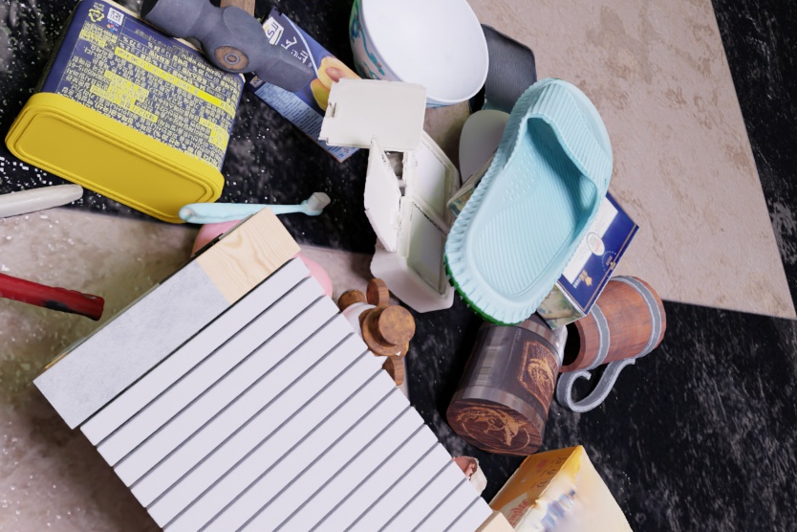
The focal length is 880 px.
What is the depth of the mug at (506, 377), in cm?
75.3
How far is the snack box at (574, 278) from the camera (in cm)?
76.8
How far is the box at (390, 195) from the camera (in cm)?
71.4
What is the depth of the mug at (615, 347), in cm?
83.9
